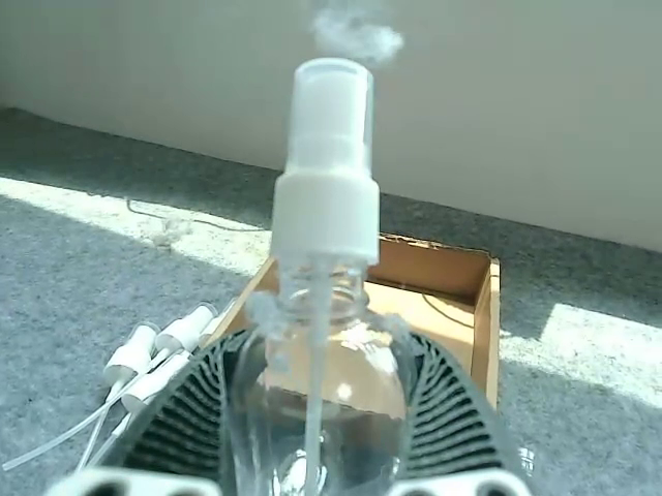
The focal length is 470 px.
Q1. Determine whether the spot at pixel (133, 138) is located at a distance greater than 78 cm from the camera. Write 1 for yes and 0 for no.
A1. 0

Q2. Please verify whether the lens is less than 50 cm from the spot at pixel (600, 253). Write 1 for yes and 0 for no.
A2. 1

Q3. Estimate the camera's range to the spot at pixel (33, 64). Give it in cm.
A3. 59.6

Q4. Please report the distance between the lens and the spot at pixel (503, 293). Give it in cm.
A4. 36.5

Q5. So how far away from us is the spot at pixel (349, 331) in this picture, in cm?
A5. 10.1

